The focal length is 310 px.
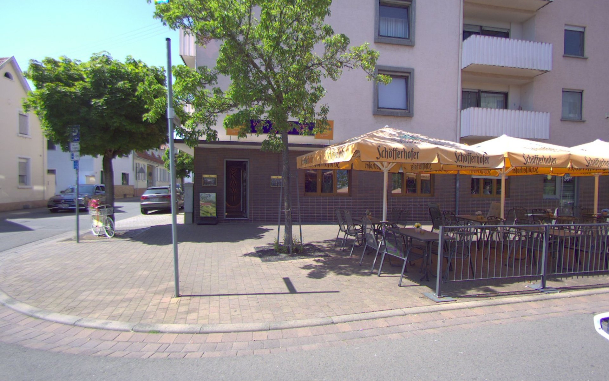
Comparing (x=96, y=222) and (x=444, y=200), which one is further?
(x=444, y=200)

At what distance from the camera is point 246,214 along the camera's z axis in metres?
11.9

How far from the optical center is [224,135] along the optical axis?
11672 mm

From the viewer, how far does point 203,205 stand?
1125 cm

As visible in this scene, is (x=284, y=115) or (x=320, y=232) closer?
(x=284, y=115)

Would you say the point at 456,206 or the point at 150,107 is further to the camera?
the point at 456,206

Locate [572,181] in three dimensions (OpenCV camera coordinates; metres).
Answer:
(12.61, -0.52, 14.84)

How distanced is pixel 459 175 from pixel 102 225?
13517mm

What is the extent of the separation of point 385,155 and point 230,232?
19.2ft

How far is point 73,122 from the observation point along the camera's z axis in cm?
811

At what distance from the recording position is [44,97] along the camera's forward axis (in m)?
7.74

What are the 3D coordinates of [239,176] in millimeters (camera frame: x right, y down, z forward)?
(-2718, -639, 12639)

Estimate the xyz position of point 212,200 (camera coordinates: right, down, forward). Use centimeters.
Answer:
(-340, 27, 1122)

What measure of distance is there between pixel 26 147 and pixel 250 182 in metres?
15.6

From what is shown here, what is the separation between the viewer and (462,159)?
17.5 ft

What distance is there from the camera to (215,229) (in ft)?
32.1

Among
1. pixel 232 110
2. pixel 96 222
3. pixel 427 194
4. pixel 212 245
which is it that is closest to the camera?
pixel 232 110

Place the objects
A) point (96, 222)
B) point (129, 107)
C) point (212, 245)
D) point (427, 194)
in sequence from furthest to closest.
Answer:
point (427, 194), point (96, 222), point (129, 107), point (212, 245)

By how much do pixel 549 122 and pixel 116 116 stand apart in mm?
17376

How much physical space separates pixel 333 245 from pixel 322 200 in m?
4.87

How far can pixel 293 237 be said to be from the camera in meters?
8.23

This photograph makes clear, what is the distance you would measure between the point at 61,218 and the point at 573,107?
76.8ft

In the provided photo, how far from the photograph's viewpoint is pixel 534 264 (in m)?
5.91
